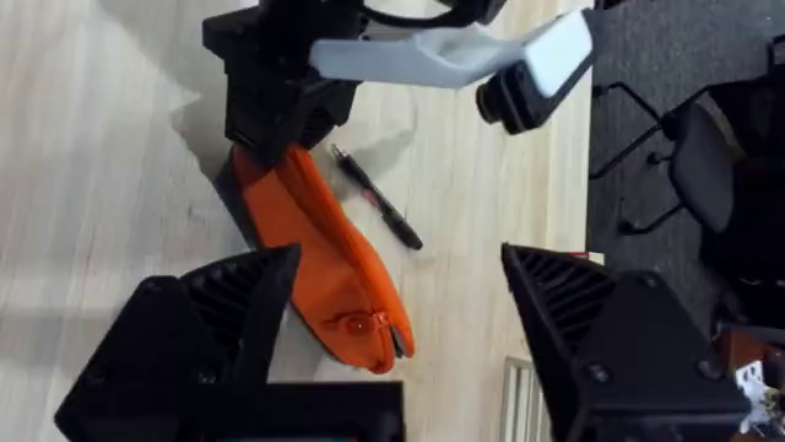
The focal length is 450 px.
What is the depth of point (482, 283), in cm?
53.9
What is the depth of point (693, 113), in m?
1.80
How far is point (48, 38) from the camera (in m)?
0.33
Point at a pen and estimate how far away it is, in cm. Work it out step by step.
Position in the image: (350, 167)
Opposite edges: (332, 145), (418, 249)
Size in the image = √((418 − 332)² + (249 − 145)²) = 135 px
Physical size ≈ 14.1 cm
Depth = focal length × physical size / size in the image = 450 × 14.1 / 135 = 47.0 cm
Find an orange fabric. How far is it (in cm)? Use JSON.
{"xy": [345, 296], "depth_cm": 35.3}
